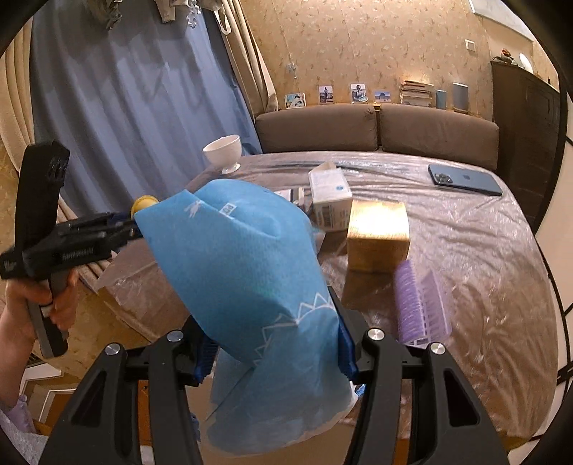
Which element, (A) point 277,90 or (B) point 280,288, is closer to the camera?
(B) point 280,288

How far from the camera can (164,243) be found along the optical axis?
7.5 cm

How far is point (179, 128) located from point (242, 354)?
1.276 m

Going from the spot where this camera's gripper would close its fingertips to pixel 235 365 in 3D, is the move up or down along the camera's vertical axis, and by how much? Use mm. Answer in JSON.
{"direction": "down", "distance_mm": 19}

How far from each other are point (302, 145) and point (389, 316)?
1.617 m

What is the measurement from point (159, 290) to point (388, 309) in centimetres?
27.4

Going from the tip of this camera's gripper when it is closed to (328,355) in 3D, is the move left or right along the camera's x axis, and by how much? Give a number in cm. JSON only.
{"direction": "right", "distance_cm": 2.1}

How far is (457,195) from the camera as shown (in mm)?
245

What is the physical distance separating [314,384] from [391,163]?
391 mm

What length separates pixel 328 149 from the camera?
1502mm

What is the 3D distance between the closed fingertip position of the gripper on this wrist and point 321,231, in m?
0.144

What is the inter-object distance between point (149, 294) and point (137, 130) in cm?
95.3

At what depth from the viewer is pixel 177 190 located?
109.5 cm

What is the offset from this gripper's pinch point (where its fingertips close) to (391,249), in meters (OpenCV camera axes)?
(0.101, -0.030, 0.048)

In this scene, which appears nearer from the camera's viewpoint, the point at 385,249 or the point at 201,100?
the point at 385,249

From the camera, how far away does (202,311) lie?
75 mm

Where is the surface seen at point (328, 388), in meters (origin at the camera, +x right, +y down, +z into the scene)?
(0.023, 0.066, 0.082)

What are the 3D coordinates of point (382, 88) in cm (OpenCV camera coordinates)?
(80.6, -117.2, 123.8)

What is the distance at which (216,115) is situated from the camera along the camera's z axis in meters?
1.265

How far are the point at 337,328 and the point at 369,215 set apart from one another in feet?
0.467

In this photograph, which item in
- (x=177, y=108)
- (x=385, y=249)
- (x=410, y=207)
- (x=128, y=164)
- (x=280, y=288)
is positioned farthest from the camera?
(x=177, y=108)

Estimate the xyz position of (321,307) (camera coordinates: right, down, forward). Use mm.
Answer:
(17, 26, 82)

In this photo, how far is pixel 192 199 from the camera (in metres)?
0.080

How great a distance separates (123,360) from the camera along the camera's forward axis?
0.058 m

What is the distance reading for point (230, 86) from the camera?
1.321 meters

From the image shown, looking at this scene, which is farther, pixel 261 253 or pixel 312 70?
pixel 312 70

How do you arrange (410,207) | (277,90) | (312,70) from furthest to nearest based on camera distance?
(277,90)
(312,70)
(410,207)
